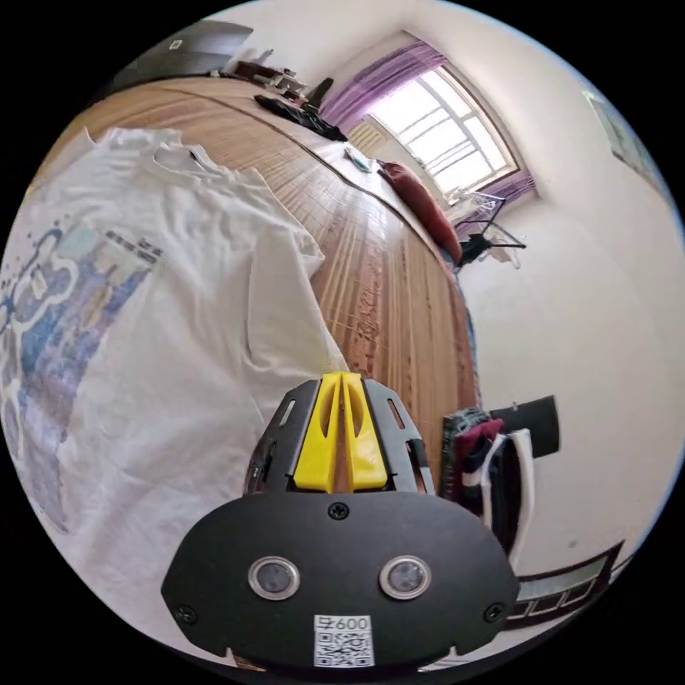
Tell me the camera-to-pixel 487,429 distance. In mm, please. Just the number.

361

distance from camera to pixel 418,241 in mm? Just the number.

711

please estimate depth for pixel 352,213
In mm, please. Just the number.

455

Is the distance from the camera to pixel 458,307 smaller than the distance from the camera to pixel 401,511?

No

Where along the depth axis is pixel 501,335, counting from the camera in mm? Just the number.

2409

